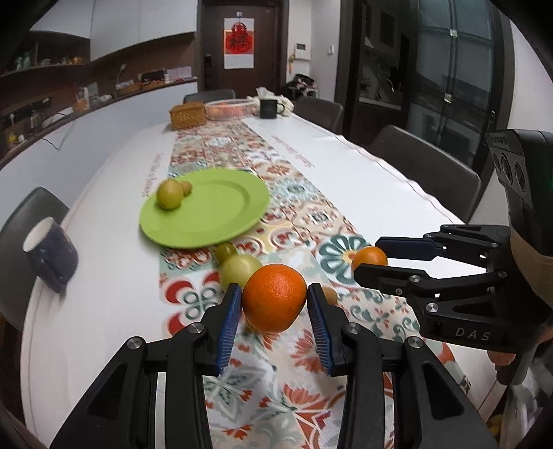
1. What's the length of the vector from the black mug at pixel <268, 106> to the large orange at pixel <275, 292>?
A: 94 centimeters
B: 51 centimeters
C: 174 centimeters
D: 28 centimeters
A: 94 centimeters
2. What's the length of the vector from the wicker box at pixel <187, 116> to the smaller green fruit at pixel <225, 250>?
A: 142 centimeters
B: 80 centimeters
B: 80 centimeters
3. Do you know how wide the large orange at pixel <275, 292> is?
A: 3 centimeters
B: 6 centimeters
A: 3 centimeters
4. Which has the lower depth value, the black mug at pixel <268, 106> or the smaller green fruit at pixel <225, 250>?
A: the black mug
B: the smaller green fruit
B: the smaller green fruit
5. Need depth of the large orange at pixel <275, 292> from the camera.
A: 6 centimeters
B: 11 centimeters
B: 11 centimeters
